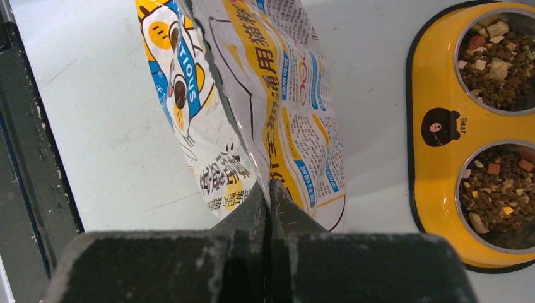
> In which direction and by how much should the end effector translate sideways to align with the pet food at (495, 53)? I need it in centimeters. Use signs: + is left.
-30.0
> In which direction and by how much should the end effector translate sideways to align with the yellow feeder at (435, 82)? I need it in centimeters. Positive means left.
-22.1
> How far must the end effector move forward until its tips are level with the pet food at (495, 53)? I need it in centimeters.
24.4
